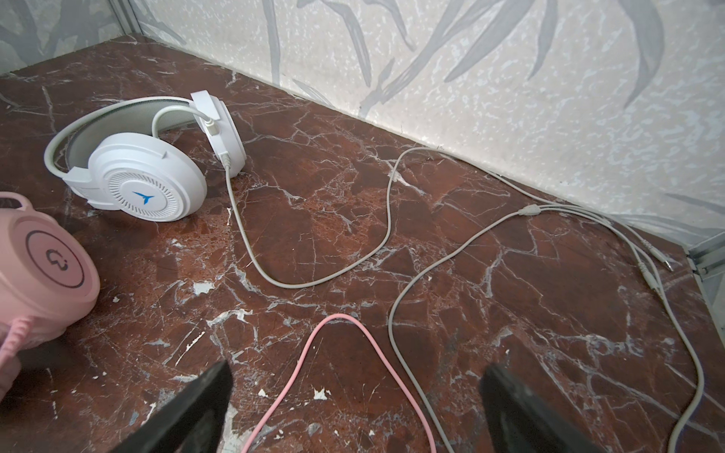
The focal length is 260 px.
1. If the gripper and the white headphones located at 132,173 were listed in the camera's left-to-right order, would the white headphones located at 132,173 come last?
No.
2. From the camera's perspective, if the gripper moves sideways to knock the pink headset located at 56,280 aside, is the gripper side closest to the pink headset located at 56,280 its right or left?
Left.
